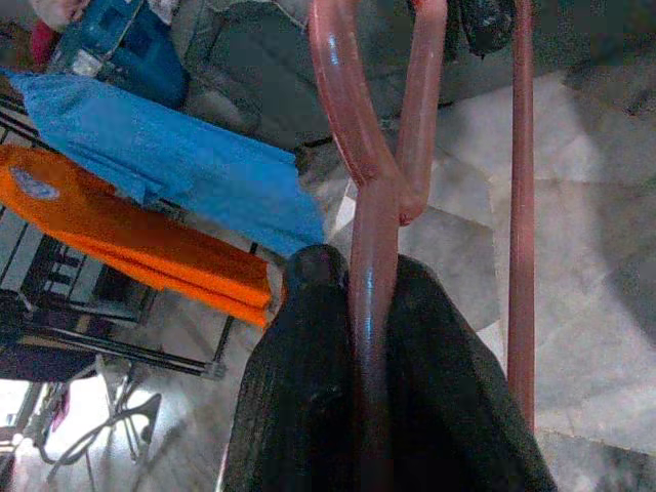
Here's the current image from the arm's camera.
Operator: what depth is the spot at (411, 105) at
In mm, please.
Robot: Looks like 99 mm.
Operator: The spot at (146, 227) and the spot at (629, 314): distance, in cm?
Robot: About 85.0 cm.
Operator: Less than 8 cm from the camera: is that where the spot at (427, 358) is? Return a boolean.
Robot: true
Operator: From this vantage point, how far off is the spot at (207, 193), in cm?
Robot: It's roughly 75.0 cm from the lens.
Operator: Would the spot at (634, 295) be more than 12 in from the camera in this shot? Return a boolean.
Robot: true
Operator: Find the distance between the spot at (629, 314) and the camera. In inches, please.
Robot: Somewhere near 24.7 in.
